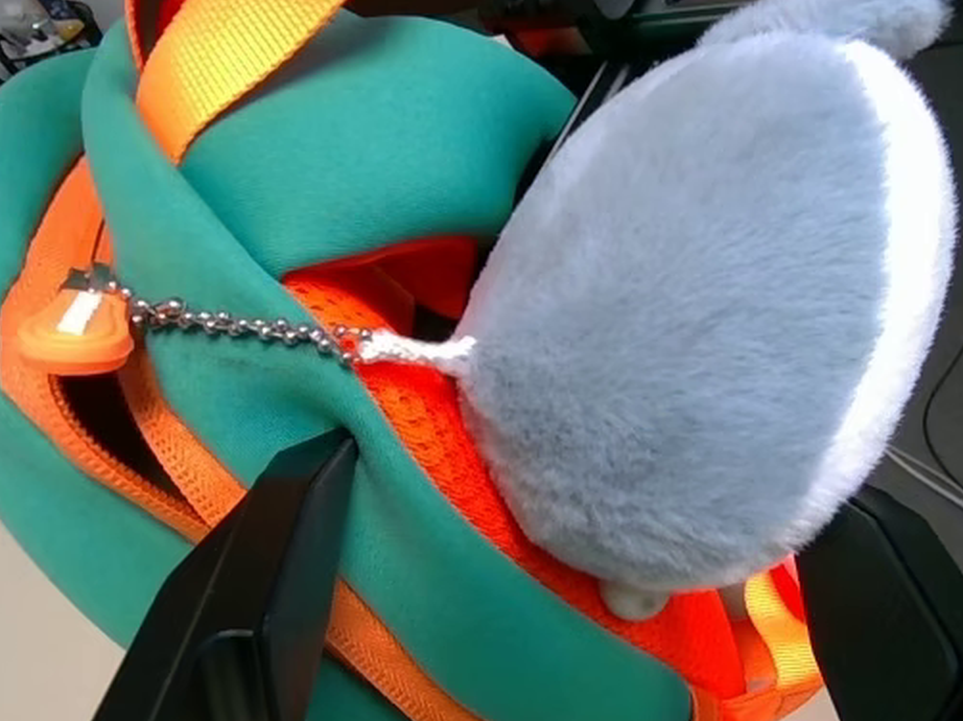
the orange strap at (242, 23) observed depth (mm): 119
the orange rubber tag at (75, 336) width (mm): 16
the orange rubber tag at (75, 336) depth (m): 0.11
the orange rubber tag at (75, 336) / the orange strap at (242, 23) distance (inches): 2
